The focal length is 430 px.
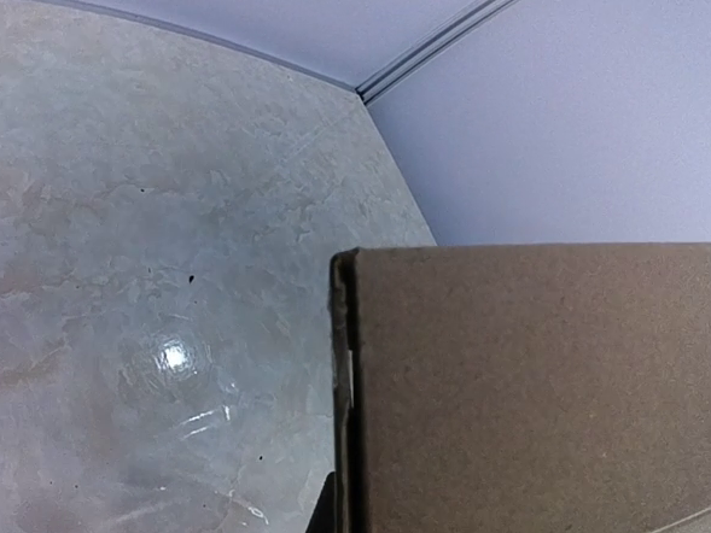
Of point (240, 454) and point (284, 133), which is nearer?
point (240, 454)

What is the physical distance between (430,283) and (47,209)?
0.862 feet

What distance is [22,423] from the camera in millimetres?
160

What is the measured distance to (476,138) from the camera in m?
0.690

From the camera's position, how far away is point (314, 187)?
46.9 cm

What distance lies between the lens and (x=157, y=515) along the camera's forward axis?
7.62 inches

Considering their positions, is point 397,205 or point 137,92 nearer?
point 137,92

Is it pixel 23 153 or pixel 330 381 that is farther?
pixel 330 381

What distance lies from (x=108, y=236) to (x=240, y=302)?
11.3 centimetres

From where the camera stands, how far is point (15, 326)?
0.586 feet

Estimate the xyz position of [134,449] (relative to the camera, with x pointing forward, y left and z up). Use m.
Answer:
(0.204, 0.125, -0.103)

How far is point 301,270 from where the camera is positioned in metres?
0.389

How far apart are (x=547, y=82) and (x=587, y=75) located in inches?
2.74

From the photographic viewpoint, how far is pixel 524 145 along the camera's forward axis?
645 millimetres

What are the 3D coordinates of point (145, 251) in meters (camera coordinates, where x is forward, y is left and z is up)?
(0.270, 0.145, 0.011)

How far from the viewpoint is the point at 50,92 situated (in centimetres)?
24.7

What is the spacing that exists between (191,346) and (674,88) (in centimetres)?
72.4

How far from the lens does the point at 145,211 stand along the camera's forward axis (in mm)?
283

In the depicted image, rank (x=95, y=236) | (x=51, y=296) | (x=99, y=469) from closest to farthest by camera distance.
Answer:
(x=99, y=469) < (x=51, y=296) < (x=95, y=236)

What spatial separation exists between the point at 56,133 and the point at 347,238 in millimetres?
315

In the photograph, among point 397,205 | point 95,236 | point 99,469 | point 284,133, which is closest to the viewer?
point 99,469

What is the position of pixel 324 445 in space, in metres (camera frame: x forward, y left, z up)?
(0.315, 0.025, -0.141)

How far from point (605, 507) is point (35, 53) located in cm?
40.7
